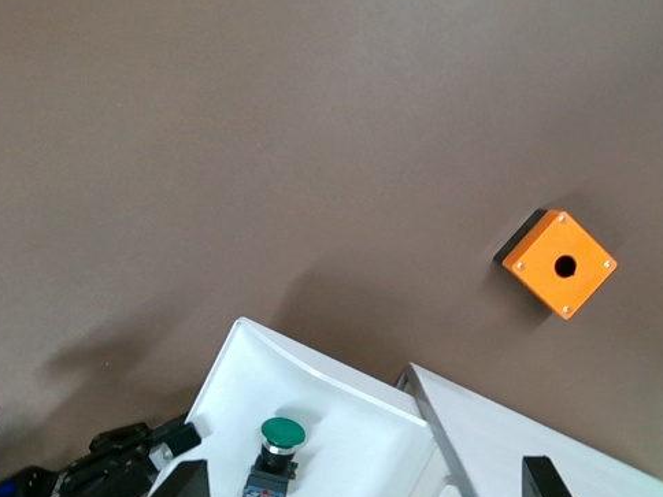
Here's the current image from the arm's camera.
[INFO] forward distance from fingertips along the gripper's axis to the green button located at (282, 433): 27.2cm
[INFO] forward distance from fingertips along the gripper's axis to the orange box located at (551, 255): 32.9cm
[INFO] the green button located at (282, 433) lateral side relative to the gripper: Left
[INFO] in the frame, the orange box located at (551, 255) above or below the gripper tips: Above
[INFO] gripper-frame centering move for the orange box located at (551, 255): Right by 15.3cm, up by 4.0cm
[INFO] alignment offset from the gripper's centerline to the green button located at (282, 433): Left by 8.6cm, down by 10.6cm
